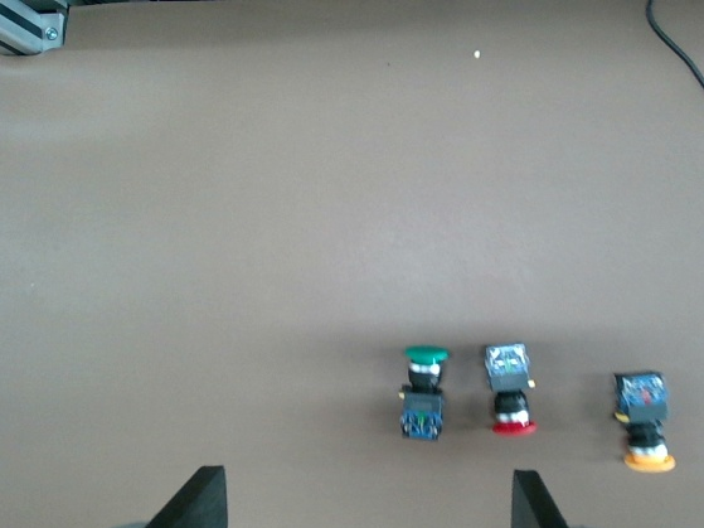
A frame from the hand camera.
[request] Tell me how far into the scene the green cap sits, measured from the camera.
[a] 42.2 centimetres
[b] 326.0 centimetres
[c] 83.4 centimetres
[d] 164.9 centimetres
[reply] [a] 42.2 centimetres
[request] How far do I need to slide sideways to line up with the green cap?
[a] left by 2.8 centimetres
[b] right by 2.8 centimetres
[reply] [b] right by 2.8 centimetres
